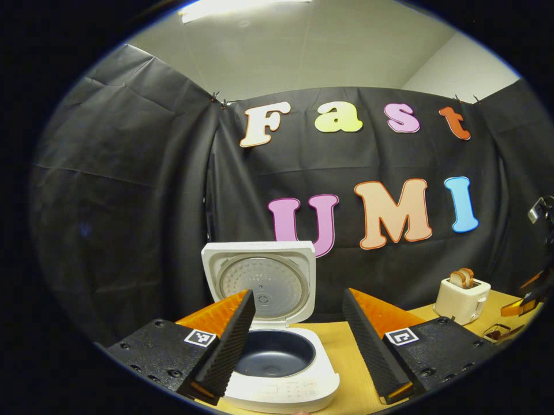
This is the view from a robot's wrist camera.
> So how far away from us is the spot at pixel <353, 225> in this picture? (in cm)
65.0 centimeters
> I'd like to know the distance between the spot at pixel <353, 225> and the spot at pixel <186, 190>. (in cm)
69.6 centimeters
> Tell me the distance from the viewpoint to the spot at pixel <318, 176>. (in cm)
72.7 centimeters
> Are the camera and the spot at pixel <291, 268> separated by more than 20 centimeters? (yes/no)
yes
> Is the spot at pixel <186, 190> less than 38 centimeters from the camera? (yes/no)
no
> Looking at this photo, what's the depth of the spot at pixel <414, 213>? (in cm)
57.0 centimeters
